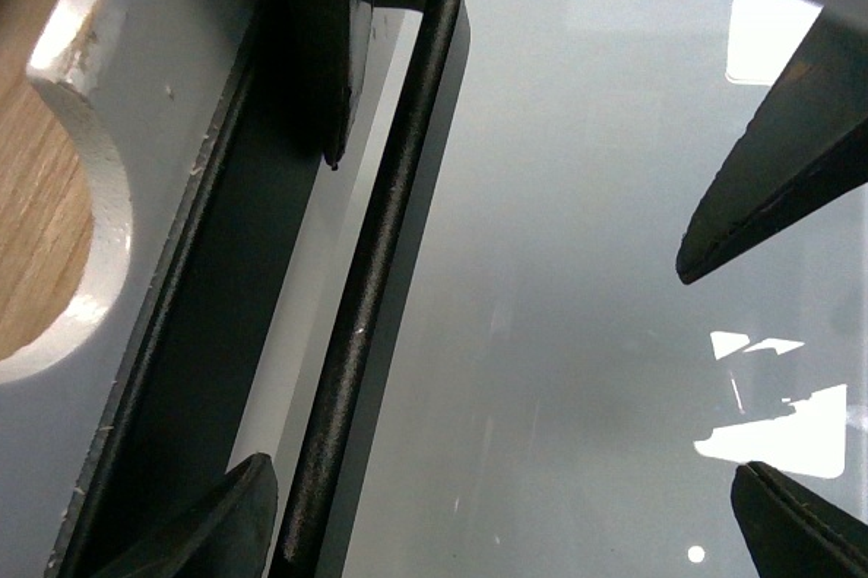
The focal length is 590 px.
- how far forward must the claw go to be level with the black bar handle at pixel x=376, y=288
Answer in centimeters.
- 1 cm.
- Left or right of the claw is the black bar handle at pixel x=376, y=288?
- Left!
